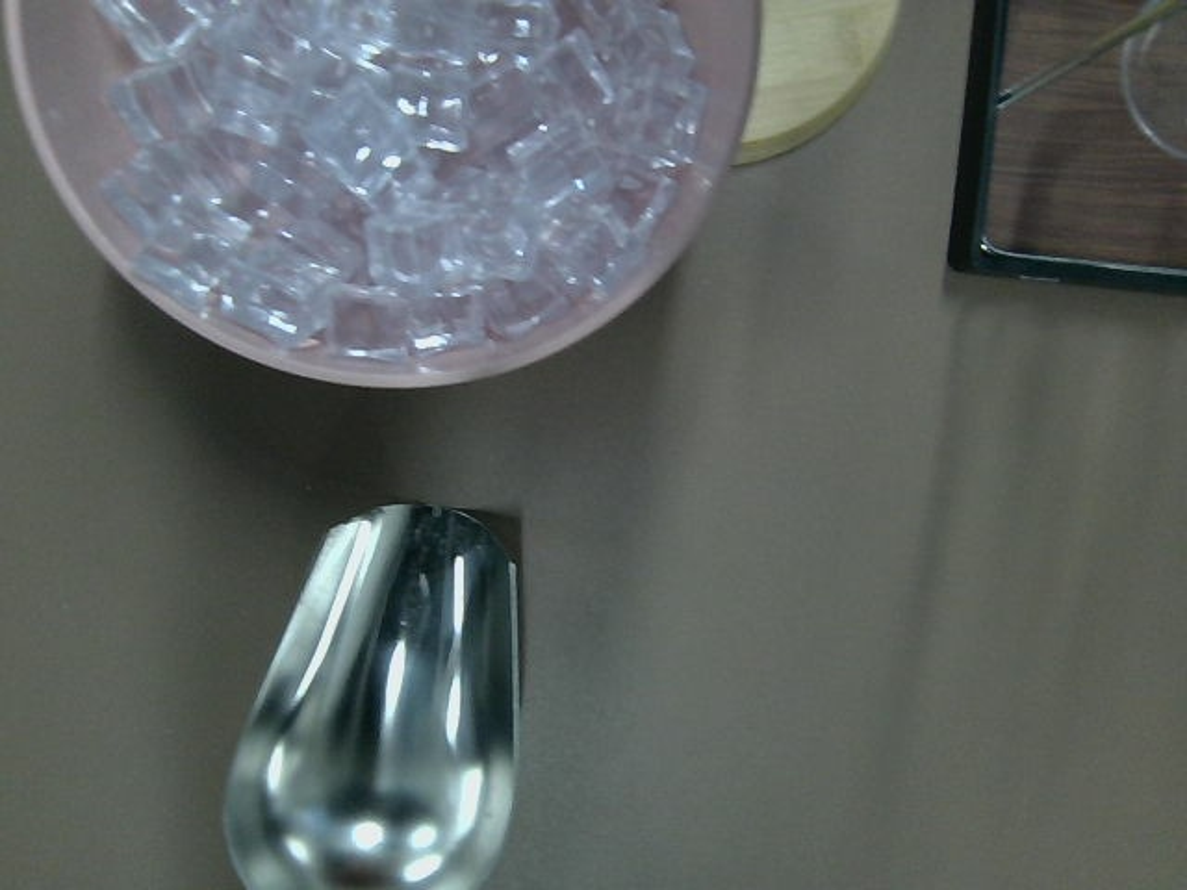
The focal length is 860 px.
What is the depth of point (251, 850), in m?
0.295
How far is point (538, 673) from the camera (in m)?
0.341
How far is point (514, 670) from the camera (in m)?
0.324
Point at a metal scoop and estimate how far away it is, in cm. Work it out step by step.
Location: (373, 770)
Edge pixels: (258, 698), (516, 698)
Size in the image = 516 - 258 = 258 px
Real size: about 9.2 cm
Depth = focal length * real size / size in the image = 860 * 9.2 / 258 = 30.7 cm
